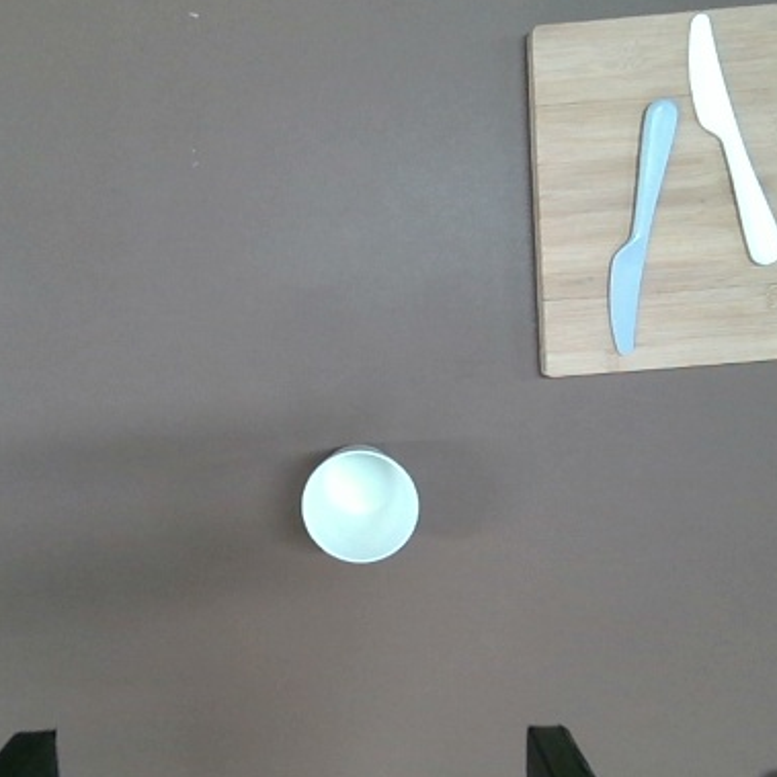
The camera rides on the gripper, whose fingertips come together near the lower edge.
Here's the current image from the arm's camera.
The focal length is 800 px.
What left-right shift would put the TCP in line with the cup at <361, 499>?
right 28 mm
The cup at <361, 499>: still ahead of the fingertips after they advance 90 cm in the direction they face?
no
